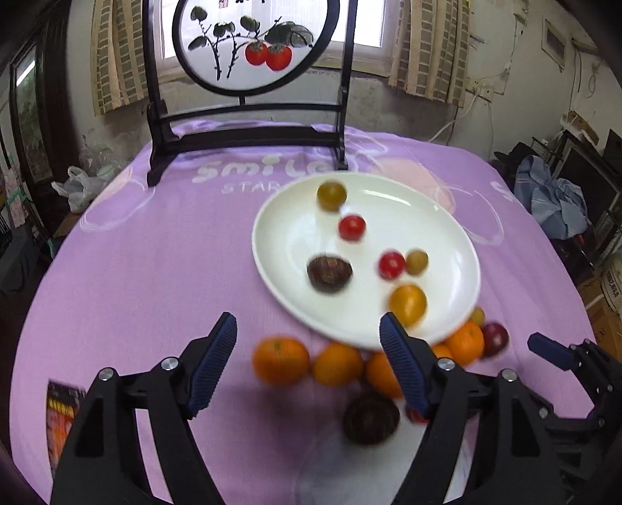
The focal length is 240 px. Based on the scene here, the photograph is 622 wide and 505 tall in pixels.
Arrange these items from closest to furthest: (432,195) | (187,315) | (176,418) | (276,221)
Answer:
(176,418), (187,315), (276,221), (432,195)

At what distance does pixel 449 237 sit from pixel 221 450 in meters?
0.336

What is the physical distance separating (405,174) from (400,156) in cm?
6.9

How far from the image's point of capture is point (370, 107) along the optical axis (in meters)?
0.875

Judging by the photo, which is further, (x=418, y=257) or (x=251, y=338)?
(x=418, y=257)

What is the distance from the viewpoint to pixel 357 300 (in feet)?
0.726

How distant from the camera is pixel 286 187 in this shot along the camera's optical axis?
293 mm

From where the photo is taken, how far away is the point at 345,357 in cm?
16.4

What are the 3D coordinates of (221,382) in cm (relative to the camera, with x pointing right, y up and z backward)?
(-7.1, -10.5, -16.8)

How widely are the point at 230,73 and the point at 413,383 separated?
0.451m

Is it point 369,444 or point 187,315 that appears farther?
point 187,315

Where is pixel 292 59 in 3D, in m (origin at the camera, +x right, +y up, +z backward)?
(-0.021, 0.286, -0.261)

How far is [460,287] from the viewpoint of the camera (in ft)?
0.726

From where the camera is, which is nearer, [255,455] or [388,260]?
[255,455]

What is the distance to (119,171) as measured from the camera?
0.865 meters

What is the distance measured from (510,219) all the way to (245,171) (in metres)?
0.496

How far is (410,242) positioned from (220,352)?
25.6 centimetres

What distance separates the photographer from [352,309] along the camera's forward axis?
21.5 centimetres

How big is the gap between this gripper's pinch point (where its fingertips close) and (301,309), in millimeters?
71

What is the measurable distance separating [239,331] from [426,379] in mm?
169

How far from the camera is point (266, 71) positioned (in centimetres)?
28.4

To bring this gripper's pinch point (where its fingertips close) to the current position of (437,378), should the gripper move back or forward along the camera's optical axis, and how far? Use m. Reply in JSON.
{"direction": "back", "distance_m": 0.063}

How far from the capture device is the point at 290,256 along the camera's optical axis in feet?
0.829

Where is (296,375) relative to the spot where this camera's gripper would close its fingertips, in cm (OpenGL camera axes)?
(-0.8, -5.4, -3.0)

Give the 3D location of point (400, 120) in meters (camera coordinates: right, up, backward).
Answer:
(0.429, 0.623, -0.909)

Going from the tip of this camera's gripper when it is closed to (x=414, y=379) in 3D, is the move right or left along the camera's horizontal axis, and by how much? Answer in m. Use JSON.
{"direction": "right", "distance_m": 0.040}

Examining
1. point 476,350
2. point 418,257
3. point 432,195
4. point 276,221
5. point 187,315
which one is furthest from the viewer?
point 432,195
